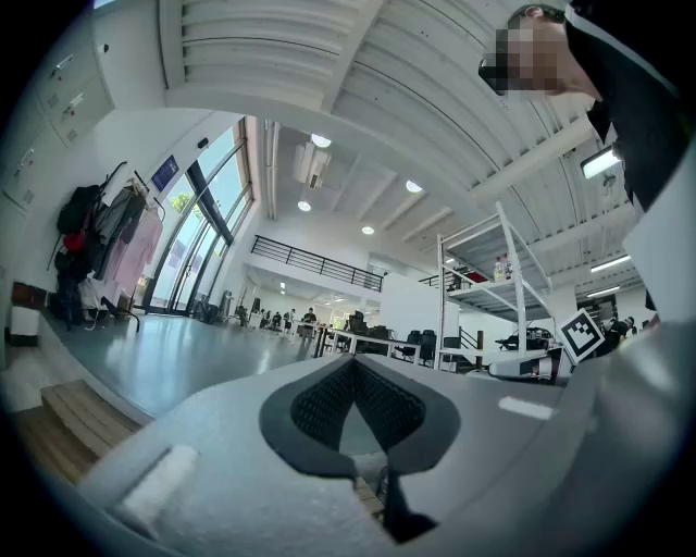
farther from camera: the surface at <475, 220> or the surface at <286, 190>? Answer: the surface at <286, 190>
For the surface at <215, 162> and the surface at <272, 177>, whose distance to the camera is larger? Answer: the surface at <272, 177>
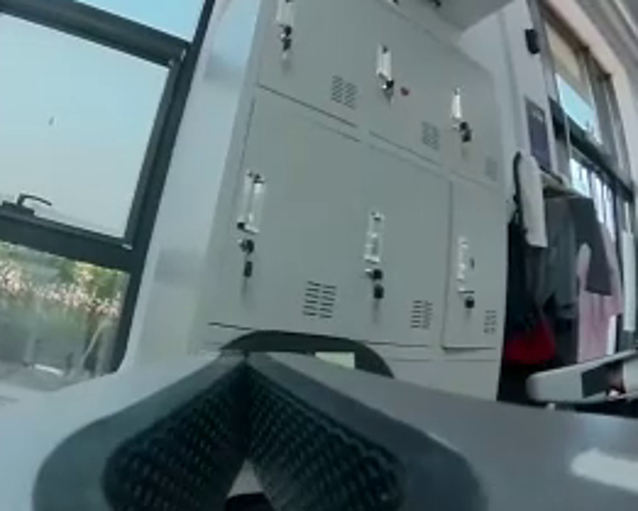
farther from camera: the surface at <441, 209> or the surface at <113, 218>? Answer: the surface at <113, 218>
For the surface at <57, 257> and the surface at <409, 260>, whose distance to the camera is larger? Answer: the surface at <57, 257>
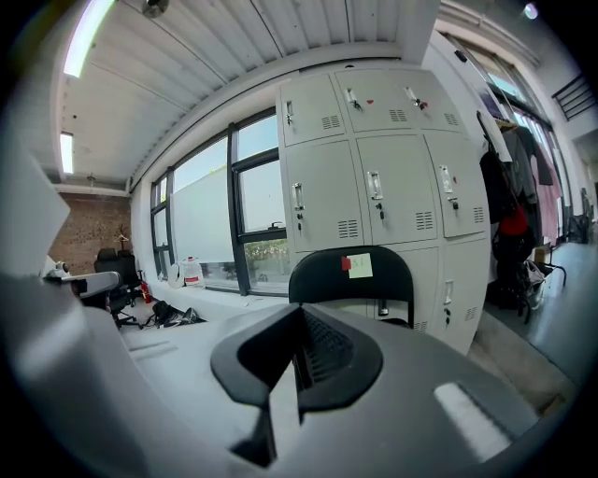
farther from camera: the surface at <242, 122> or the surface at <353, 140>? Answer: the surface at <242, 122>
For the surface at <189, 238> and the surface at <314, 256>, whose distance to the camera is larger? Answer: the surface at <189, 238>
